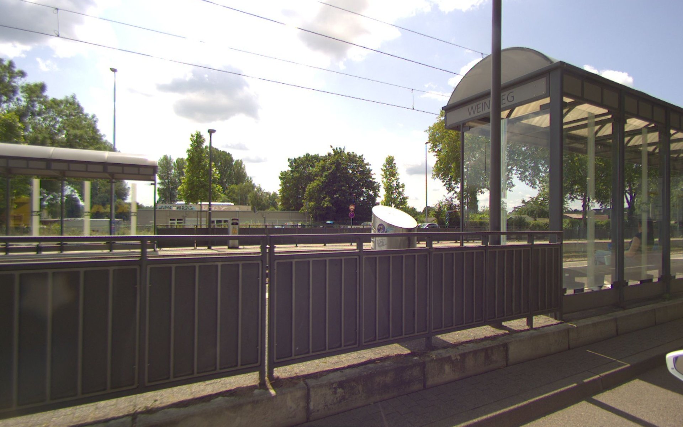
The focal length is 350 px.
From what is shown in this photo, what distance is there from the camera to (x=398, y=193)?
123 ft

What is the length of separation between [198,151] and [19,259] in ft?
71.3

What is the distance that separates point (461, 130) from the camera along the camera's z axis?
5278mm

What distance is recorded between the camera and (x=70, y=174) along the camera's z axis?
11941 mm

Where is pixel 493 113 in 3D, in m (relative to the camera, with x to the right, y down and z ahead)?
(1.57, -1.04, 3.67)

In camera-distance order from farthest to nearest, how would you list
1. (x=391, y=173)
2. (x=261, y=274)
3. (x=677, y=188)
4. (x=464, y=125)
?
1. (x=391, y=173)
2. (x=677, y=188)
3. (x=261, y=274)
4. (x=464, y=125)

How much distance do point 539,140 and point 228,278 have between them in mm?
7634

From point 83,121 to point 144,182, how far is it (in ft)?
119

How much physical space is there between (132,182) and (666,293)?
588 inches

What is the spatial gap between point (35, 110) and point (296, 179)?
1792 inches

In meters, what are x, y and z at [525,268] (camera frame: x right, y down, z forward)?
(1.88, 0.52, 3.63)

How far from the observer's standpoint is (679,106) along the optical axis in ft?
19.8

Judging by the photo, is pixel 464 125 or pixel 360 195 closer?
pixel 464 125

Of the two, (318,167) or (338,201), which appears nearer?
(338,201)

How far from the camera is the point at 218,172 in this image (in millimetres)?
30220

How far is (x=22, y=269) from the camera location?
8905 millimetres

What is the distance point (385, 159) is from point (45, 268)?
32.5 m

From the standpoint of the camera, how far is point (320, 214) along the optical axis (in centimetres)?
6296

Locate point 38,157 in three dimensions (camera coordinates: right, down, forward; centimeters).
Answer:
(-891, -164, 1020)

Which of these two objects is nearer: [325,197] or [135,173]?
[135,173]

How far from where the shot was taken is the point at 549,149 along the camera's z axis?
401 cm

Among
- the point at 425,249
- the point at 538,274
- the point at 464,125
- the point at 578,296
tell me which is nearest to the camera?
the point at 425,249

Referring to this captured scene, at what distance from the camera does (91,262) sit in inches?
377
